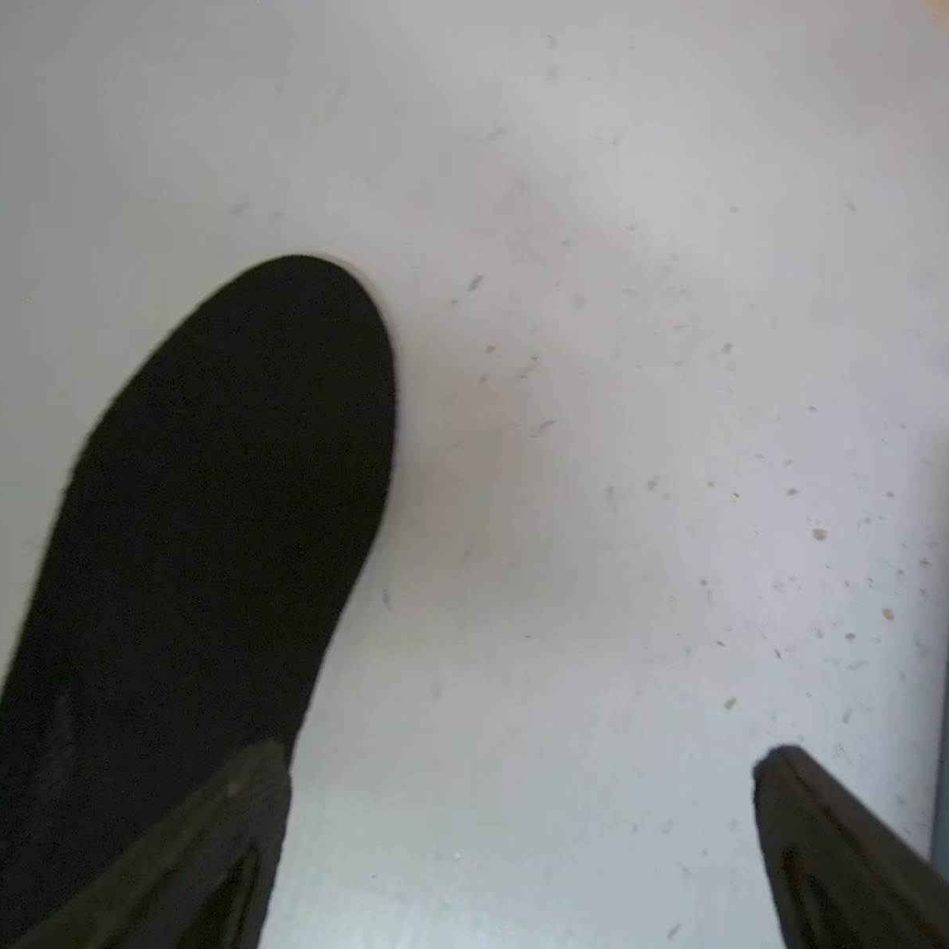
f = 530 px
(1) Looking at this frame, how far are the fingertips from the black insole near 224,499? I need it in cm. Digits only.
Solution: 11.3
